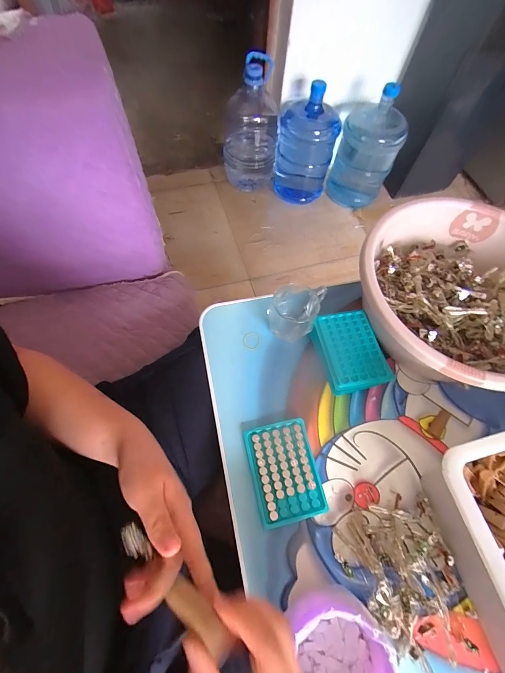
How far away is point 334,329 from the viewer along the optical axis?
0.484 meters

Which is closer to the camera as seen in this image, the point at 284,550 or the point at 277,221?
the point at 284,550

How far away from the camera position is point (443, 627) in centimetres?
35.5

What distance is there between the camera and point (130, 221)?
554 millimetres

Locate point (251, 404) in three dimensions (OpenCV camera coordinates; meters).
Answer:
(-0.001, 0.110, 0.472)

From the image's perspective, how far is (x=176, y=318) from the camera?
24.31 inches

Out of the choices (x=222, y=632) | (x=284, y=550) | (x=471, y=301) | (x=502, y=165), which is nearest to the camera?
(x=222, y=632)

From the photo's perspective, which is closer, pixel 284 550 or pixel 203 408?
pixel 284 550

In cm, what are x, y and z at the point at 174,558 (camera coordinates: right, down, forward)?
(-6.9, 19.6, 25.5)

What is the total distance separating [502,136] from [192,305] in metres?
1.547

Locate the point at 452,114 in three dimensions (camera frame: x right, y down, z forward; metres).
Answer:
(0.785, -0.871, 1.167)

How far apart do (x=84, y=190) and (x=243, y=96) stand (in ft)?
3.217

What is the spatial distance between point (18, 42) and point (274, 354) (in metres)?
0.539

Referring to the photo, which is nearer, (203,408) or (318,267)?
(203,408)

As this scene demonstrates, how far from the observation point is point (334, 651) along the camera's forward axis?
31.8 cm

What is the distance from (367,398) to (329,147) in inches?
43.53

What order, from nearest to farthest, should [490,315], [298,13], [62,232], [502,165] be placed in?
[490,315], [62,232], [298,13], [502,165]

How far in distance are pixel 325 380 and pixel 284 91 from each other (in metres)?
1.507

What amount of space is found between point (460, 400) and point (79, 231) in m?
0.737

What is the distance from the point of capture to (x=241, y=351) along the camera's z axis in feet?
1.668

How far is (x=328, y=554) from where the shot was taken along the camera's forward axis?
0.391 m

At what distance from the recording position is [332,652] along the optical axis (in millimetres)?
318

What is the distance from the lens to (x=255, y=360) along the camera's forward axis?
0.503m
